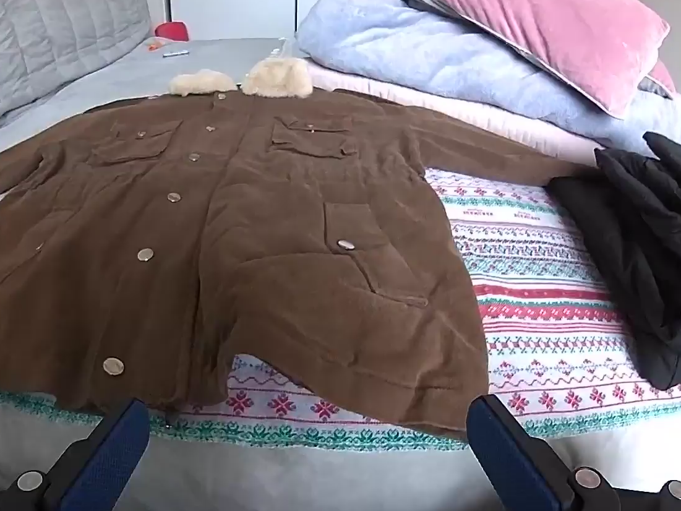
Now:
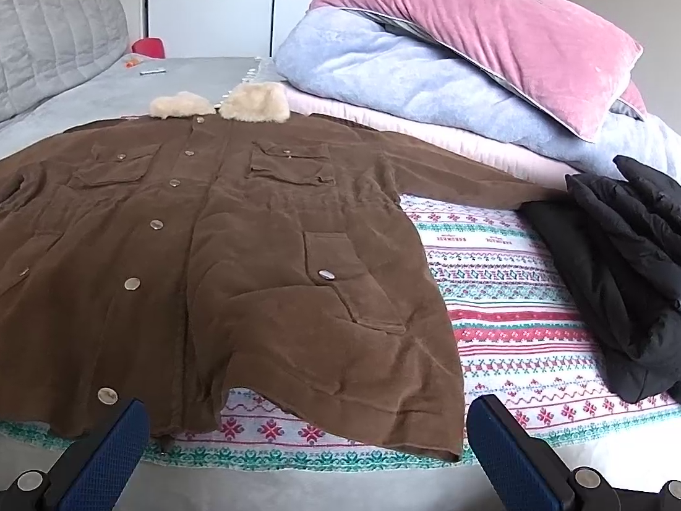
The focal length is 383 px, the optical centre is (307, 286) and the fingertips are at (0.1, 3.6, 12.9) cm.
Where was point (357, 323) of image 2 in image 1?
[375, 293]
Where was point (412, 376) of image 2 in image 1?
[432, 350]
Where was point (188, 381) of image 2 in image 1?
[196, 352]
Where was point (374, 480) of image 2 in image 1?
[389, 461]
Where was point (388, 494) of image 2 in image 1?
[402, 477]
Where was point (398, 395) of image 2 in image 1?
[417, 369]
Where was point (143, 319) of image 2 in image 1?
[154, 287]
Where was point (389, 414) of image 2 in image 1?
[406, 390]
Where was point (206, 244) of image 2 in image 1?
[221, 213]
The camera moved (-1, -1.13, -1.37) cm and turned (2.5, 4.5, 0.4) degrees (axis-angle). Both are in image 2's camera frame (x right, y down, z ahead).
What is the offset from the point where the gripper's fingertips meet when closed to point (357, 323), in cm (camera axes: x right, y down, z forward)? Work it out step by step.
Same point in image 1: (375, 293)
Lens distortion: small
Corrected for the turn = (375, 293) rotated by (-2.5, -4.5, -0.4) degrees = (345, 309)
Parallax in y = 309 - 323 = -14 px
Pixels from centre = 309 - 286 = 23 px
Depth = (focal length * move down - pixels from centre * move ahead) / parallax = (383 * (-1.13) - 23 * (-1.37)) / (-14) = (-432.79 - (-31.51)) / (-14) = -401.28 / (-14) = 28.7 cm
Right of the camera = (x - centre x) * depth / focal length = (357 - 307) * 28.7 / 383 = 3.7 cm
Down from the camera = (y - centre y) * depth / focal length = (323 - 286) * 28.7 / 383 = 2.8 cm
From the fingertips = (right, down, depth) - fingertips = (3.7, 2.8, 28.7) - (0.1, 3.6, 12.9) = (3.6, -0.8, 15.8) cm
Would the fingertips close on that exact spot? no
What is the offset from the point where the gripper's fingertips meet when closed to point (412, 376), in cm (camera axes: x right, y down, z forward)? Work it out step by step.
Same point in image 1: (432, 350)
Lens distortion: too large to triangulate
Depth by eye: about 26.0 cm
Right of the camera: about 7.4 cm
Down from the camera: about 6.4 cm
From the fingertips = (right, down, depth) - fingertips = (7.4, 6.4, 26.0) - (0.1, 3.6, 12.9) = (7.3, 2.8, 13.1) cm
Would the fingertips close on that exact spot? no
